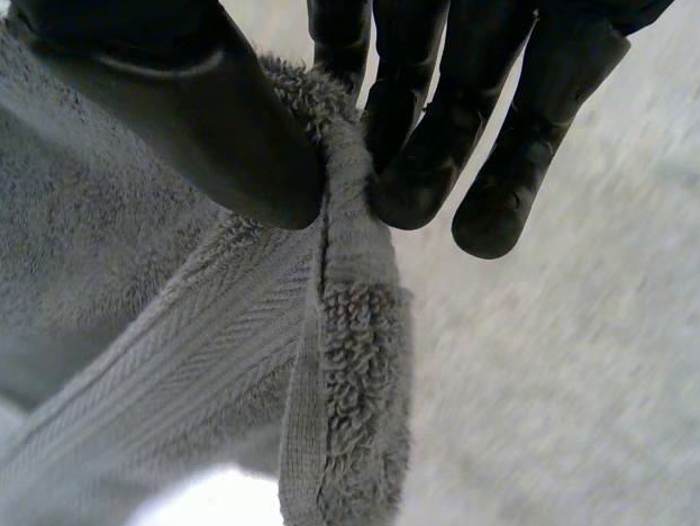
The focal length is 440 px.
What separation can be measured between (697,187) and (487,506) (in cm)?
42.5

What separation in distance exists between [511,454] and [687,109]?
1.410 feet

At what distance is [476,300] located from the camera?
21.56 inches

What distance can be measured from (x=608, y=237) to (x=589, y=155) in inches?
3.87

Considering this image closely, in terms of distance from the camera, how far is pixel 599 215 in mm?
502

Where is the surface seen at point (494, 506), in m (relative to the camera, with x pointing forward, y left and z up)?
(0.518, -0.170, -0.285)

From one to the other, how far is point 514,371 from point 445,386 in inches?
3.32

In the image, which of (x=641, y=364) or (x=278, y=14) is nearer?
(x=641, y=364)

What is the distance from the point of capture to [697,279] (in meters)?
0.46

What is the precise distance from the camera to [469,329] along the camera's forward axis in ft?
1.80

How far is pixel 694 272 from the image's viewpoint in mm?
462

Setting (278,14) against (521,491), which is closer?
(521,491)

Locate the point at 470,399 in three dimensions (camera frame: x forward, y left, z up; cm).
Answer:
(54.0, -14.6, -16.6)

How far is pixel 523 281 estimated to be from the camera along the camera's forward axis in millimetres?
528

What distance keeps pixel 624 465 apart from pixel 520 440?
10.4 centimetres

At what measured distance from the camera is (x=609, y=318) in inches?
19.25

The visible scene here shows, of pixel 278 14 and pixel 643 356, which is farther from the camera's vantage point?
pixel 278 14

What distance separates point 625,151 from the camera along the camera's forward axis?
0.50 m

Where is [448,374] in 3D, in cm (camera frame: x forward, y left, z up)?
(55.2, -12.3, -13.9)

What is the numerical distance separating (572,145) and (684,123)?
0.361ft

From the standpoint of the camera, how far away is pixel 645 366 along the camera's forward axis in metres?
0.47
